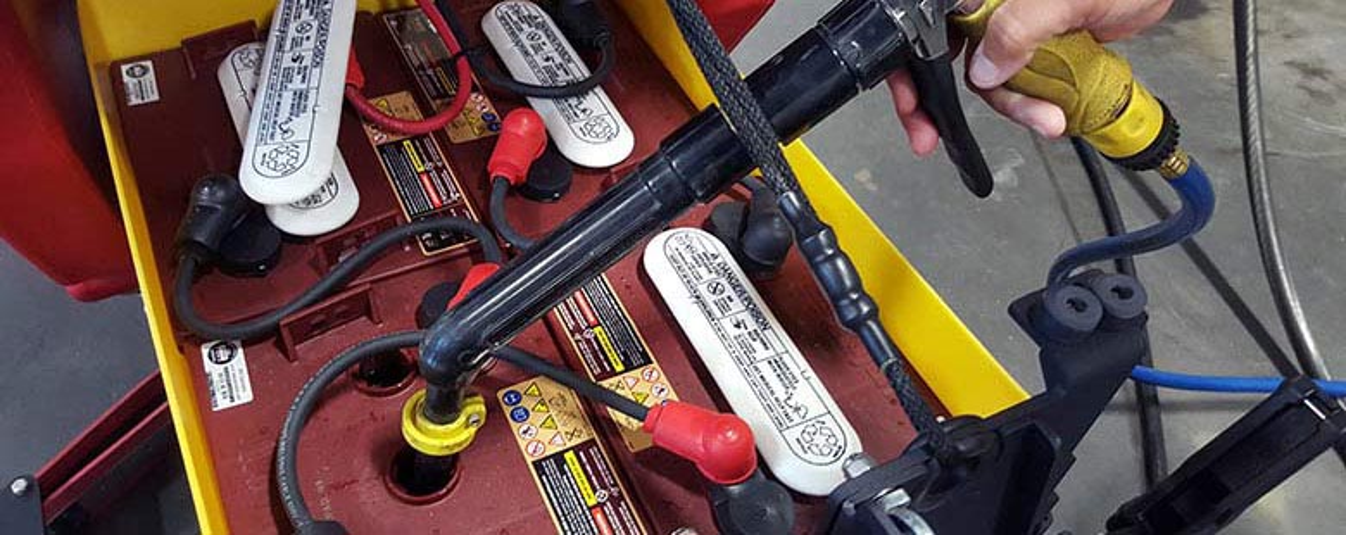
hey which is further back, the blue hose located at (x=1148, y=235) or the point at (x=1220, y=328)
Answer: the point at (x=1220, y=328)
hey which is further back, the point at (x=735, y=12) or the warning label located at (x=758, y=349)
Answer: the point at (x=735, y=12)
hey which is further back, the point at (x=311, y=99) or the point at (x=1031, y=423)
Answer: the point at (x=311, y=99)
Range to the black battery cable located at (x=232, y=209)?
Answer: 39 inches
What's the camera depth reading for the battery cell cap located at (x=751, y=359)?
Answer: 39 inches
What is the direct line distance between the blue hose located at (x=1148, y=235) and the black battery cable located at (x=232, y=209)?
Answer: 22 inches
